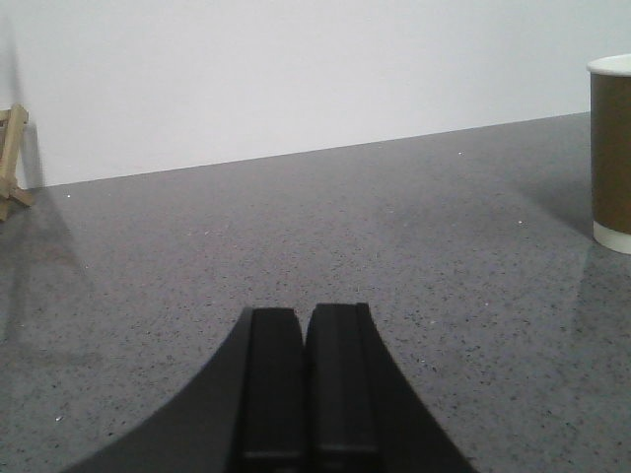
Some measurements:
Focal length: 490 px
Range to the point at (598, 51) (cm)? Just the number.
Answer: 71
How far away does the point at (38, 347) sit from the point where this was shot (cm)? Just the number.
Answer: 33
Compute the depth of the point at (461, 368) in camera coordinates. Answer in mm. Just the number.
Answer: 265
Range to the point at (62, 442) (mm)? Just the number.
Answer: 252
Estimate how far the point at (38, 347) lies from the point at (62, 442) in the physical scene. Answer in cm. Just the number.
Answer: 10
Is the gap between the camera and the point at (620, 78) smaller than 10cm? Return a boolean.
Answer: false
